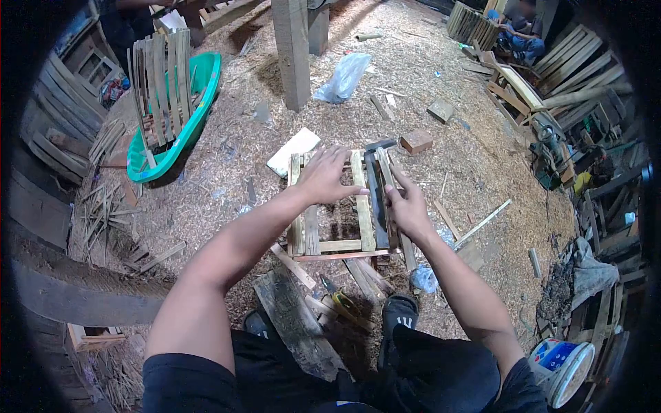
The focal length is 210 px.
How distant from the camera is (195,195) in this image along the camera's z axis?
659 millimetres

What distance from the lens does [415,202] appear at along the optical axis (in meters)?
0.36

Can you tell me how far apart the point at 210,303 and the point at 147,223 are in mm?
715

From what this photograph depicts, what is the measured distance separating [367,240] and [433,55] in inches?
56.08

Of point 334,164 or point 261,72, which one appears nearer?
point 334,164

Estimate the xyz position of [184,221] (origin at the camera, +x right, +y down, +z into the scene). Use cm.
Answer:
(-54.0, 3.2, 62.5)

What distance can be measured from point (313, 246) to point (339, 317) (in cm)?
30.5

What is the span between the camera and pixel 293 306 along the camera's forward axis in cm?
53.7

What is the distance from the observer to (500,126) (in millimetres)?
851

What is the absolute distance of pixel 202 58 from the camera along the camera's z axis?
64.7cm

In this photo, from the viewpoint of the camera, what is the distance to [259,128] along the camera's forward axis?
0.72 meters

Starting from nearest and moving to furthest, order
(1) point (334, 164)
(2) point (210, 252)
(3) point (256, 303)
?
(2) point (210, 252)
(1) point (334, 164)
(3) point (256, 303)

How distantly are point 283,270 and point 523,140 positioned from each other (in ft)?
4.54

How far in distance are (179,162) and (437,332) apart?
112.7 cm

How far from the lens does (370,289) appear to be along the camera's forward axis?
1.972 ft

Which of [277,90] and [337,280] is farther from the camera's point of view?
[277,90]

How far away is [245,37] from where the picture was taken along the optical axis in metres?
0.83

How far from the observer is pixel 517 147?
776mm

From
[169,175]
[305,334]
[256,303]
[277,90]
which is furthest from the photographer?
[277,90]

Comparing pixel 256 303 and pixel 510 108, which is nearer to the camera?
pixel 256 303

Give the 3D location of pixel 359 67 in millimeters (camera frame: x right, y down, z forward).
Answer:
(97, -552, 664)

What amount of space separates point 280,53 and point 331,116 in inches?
13.08

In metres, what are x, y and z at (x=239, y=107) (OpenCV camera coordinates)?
(-0.398, -0.443, 0.748)
